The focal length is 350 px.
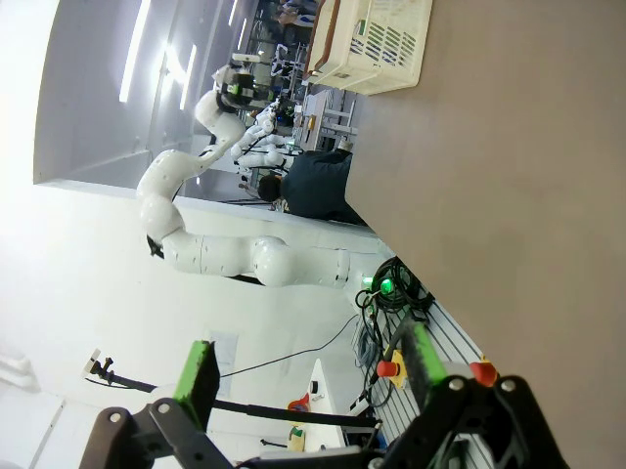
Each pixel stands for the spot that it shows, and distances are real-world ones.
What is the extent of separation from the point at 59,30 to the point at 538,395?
2456 millimetres

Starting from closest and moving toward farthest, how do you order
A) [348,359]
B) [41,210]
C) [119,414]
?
[119,414] < [348,359] < [41,210]

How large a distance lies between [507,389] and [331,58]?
667 mm

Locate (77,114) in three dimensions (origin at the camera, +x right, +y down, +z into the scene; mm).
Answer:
(-1628, -874, 1954)

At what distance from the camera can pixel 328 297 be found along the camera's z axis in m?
1.992

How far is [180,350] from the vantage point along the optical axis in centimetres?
199.0

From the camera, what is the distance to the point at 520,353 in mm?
321

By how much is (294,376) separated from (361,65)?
1938mm

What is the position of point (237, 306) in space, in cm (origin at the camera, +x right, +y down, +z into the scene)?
(-42.6, 37.1, 194.2)

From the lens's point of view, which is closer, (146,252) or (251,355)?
(146,252)

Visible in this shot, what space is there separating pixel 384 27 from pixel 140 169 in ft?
11.166

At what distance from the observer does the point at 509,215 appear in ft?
1.244

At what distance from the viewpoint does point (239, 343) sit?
6.630ft

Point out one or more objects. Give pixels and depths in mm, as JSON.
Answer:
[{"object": "basket", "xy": [377, 38], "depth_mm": 620}]

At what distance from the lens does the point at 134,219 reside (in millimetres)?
1726

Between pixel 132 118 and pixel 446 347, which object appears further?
pixel 132 118

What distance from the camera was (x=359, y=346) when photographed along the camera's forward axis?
43.93 inches

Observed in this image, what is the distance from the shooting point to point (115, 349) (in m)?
1.943
